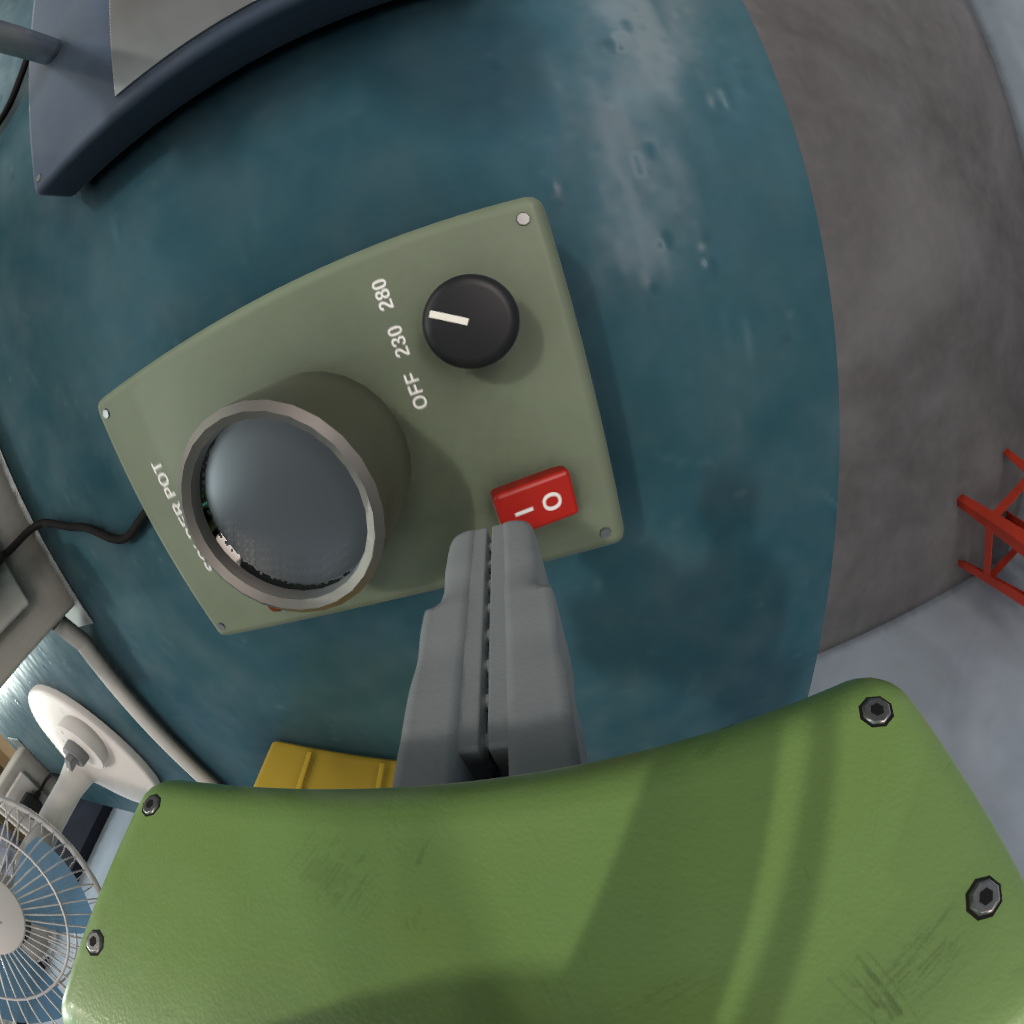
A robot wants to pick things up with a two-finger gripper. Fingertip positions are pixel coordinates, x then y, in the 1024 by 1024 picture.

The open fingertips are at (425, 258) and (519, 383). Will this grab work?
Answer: Yes

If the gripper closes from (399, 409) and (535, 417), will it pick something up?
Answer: No

